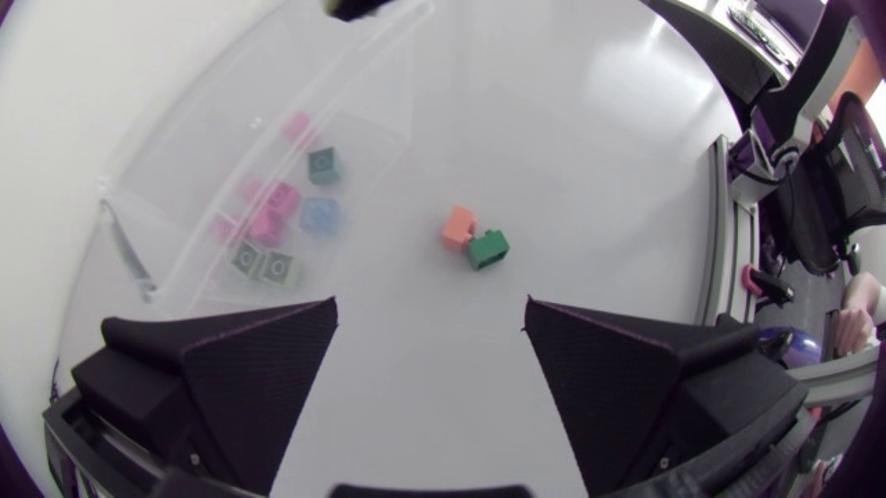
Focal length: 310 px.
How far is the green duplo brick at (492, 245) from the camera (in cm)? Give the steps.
Real size ≈ 3.7 cm
Endpoints: (468, 258), (506, 239)
Size in the image = √((506 − 468)² + (258 − 239)²) = 42 px
Distance = focal length × real size ÷ size in the image = 310 × 3.7 ÷ 42 = 27.3 cm
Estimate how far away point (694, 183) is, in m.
0.309
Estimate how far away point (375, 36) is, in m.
0.162
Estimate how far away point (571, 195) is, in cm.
31.0
